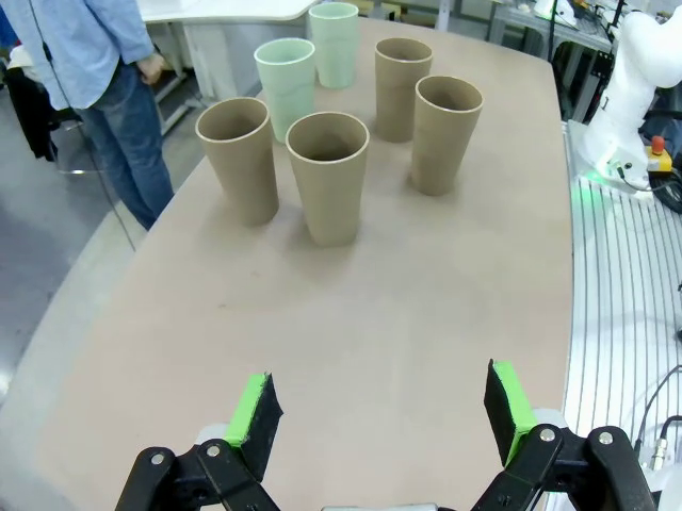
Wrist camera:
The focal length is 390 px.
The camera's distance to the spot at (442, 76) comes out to 46.2 cm.
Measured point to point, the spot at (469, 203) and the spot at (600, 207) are 43.8 cm apart.
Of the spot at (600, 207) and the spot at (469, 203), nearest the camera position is the spot at (469, 203).
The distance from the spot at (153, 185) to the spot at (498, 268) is 125.5 cm.
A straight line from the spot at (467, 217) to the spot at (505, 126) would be 26.3 cm long.
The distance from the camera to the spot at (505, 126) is 65.5 cm.
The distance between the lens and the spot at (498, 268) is 48.6 cm.
